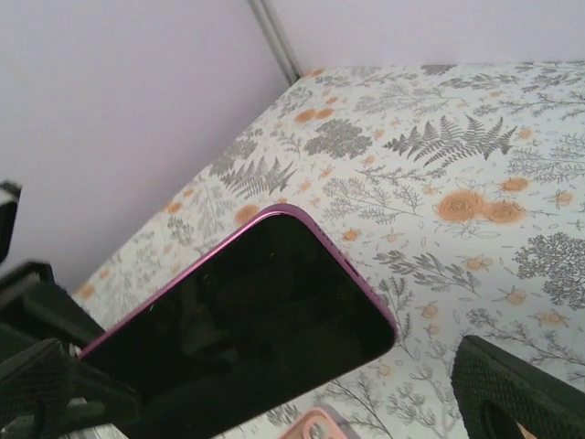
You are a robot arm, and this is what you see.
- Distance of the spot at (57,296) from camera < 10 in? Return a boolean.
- true
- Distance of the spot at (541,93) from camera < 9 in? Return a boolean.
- false
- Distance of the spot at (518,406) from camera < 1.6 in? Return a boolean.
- false
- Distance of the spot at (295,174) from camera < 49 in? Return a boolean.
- true
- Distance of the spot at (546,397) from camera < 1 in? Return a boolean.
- false
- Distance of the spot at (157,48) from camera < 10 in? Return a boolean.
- false
